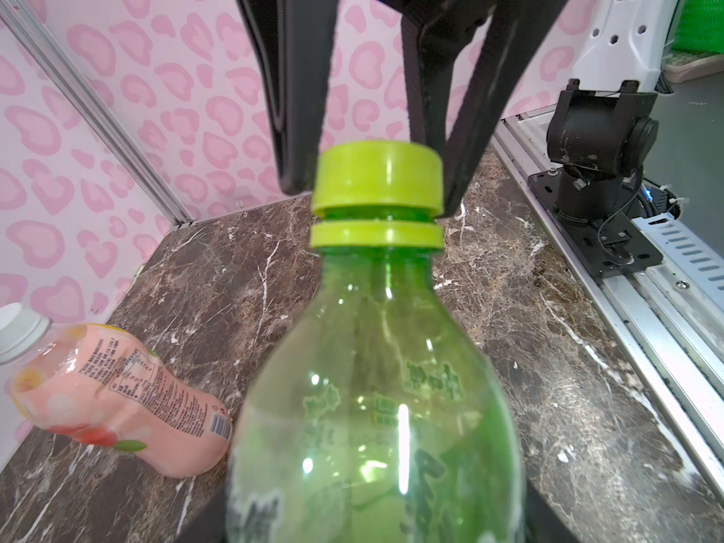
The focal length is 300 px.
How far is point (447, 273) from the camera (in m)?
0.396
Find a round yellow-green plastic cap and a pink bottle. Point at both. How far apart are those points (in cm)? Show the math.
Round yellow-green plastic cap: at (367, 172), depth ≈ 5.7 cm
Pink bottle: at (95, 389), depth ≈ 20.4 cm
Difference in the image plane ≈ 20.9 cm
Depth difference = 20.4 − 5.7 = 14.7 cm
Distance = √(difference in the image plane² + depth difference²) = √(20.9² + 14.7²) = 25.6 cm
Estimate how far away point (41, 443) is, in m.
0.383
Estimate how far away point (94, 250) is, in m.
0.556
